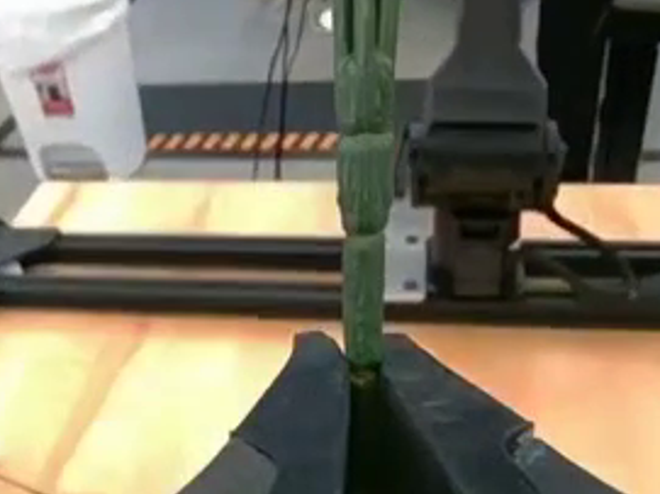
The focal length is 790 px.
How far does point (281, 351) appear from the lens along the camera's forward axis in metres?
0.523

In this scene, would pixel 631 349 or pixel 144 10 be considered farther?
pixel 144 10

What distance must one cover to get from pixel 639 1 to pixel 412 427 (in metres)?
0.848

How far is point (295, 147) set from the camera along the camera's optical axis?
8.153 feet

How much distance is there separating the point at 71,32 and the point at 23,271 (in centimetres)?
165.2

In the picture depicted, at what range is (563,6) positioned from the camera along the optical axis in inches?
34.01

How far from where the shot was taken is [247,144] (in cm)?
250.1

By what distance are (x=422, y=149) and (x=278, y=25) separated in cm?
299.3

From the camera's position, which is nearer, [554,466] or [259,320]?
[554,466]

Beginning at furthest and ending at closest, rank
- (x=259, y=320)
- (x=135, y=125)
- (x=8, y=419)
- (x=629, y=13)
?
1. (x=135, y=125)
2. (x=629, y=13)
3. (x=259, y=320)
4. (x=8, y=419)

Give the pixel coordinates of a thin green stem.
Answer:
[364, 96]

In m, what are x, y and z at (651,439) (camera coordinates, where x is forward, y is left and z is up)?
(0.450, -0.179, -0.108)

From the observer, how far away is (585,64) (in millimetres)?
894

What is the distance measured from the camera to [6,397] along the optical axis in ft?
1.639

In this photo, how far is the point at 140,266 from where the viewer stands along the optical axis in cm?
59.3

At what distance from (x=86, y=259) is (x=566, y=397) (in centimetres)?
35.9

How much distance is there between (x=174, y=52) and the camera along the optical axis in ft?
10.368

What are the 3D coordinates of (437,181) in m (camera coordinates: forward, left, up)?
(0.477, -0.063, 0.039)
